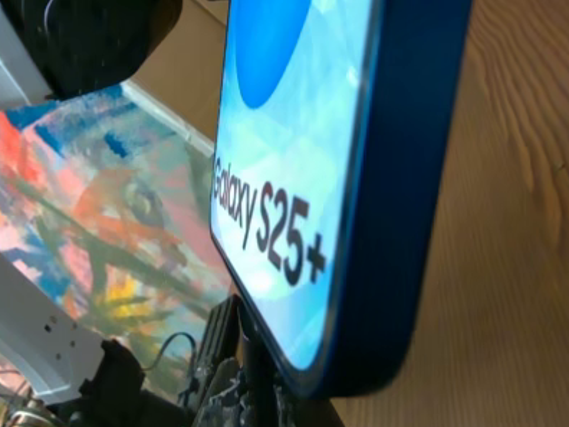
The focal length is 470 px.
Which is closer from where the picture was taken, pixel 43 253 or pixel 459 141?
pixel 459 141

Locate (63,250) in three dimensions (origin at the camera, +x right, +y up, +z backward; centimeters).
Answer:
(-60.7, -10.3, -123.8)

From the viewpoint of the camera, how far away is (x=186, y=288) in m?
1.252

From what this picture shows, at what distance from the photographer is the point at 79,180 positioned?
1.061 m

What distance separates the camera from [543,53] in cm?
46.2

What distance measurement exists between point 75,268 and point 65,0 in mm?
1221

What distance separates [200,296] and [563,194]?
41.09 inches

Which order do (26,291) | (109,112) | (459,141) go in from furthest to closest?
1. (109,112)
2. (459,141)
3. (26,291)

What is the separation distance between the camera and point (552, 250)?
321 millimetres

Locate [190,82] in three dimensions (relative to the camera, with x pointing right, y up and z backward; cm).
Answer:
(-17.5, 24.1, -85.3)

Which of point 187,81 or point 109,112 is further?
point 109,112

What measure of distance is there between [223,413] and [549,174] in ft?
1.186

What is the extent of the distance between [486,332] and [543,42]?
31.1cm

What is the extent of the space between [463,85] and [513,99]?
0.330 ft

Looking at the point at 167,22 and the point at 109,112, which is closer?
the point at 167,22

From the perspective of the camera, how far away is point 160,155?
98.8cm

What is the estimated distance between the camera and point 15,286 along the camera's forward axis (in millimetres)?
380

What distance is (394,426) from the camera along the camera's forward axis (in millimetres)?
332

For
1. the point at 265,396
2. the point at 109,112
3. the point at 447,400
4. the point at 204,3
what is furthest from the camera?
the point at 109,112

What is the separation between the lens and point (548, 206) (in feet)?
1.135

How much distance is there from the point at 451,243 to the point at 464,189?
5.9 cm

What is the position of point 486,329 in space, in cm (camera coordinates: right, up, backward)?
(13.5, -7.9, -32.3)

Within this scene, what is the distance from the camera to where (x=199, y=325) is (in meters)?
1.344
